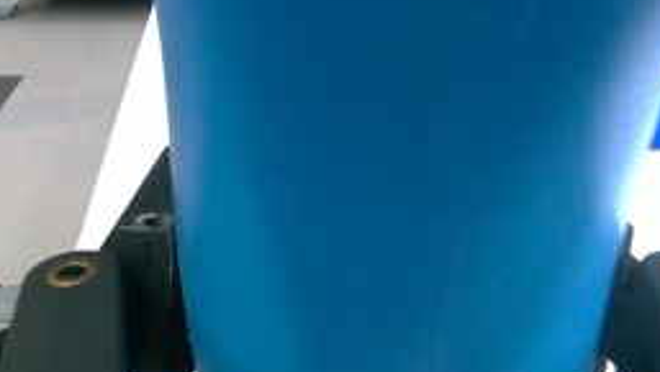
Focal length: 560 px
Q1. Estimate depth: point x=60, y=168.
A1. Roughly 126.0 centimeters.

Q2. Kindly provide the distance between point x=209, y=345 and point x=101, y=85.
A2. Just about 161.2 centimeters.

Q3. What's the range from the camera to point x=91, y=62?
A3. Looks like 161.9 centimeters.

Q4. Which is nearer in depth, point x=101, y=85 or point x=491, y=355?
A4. Should be point x=491, y=355.

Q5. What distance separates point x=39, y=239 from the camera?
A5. Looks like 109.7 centimeters.

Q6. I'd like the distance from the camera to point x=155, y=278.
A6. 7.8 centimeters or so.

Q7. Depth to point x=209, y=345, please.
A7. Roughly 7.2 centimeters from the viewpoint.

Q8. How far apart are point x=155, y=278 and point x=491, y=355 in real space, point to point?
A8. Around 4.5 centimeters, point to point.

